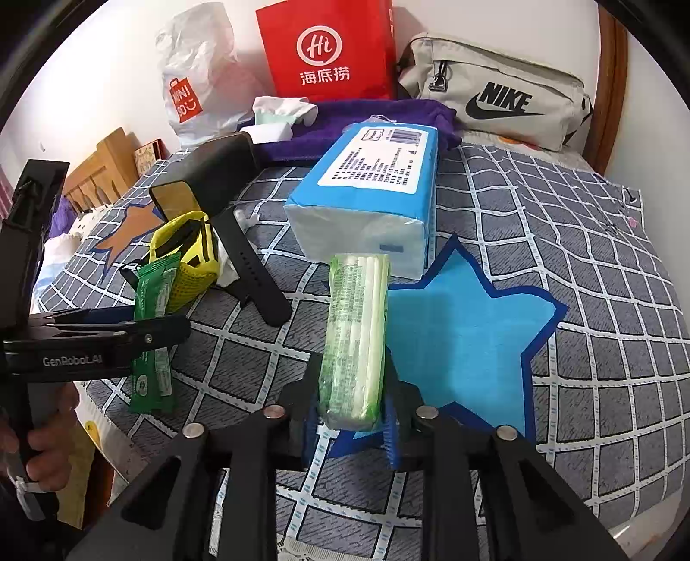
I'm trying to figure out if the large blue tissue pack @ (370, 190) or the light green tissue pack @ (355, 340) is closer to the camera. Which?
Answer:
The light green tissue pack
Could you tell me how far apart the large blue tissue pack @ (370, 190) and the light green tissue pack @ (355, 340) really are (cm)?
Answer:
9.7cm
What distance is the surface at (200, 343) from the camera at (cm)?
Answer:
16.4cm
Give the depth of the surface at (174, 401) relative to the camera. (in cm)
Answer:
13.9cm
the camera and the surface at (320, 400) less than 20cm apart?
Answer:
Yes
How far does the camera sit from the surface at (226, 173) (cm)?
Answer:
25.2cm
